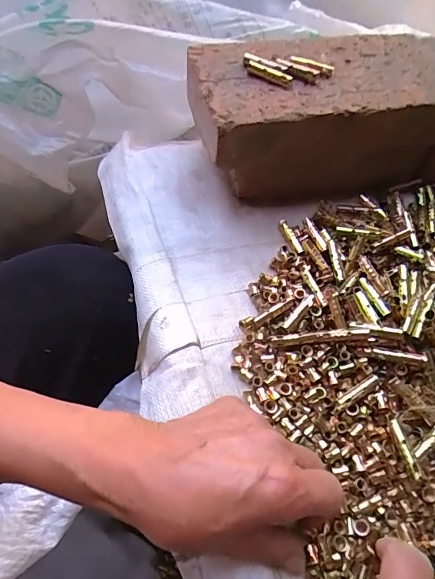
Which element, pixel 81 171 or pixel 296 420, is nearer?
pixel 296 420

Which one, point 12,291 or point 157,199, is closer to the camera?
point 12,291

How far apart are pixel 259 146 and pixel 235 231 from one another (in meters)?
0.084

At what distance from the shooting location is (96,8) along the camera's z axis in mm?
483

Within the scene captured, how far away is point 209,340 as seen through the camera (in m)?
0.328

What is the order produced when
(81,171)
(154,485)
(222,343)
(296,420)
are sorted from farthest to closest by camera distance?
(81,171) → (222,343) → (296,420) → (154,485)

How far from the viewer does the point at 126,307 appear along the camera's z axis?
1.207 feet

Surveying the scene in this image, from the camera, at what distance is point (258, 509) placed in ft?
0.678

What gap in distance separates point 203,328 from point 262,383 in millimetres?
65

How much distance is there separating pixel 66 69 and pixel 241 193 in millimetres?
281

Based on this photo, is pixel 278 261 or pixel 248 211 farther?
pixel 248 211

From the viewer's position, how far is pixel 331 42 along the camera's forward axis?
15.89 inches

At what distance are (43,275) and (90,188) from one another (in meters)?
0.324

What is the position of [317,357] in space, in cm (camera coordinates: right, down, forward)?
(7.8, 5.3, 31.6)

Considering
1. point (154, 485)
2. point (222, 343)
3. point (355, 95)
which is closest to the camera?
point (154, 485)

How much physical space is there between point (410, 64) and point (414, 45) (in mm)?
36

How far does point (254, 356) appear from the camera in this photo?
322 mm

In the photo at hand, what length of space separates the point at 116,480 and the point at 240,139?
265 millimetres

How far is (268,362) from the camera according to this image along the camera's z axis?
0.320 metres

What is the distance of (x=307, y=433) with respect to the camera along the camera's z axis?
0.295m

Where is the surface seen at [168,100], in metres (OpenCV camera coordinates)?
(-0.053, -0.203, 0.437)

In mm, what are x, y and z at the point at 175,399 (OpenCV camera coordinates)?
(-31, 81, 301)

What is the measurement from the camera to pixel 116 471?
0.692 feet
